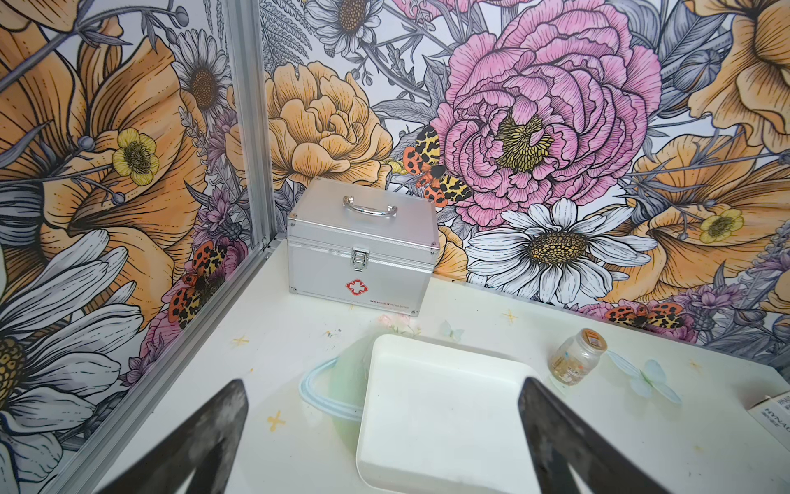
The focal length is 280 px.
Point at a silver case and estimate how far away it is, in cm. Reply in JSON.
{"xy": [333, 234], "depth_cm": 45.0}
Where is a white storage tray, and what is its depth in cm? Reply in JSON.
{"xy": [442, 439], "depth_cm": 38.4}
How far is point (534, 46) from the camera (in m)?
0.409
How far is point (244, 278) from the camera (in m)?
0.576
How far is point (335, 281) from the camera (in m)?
0.503
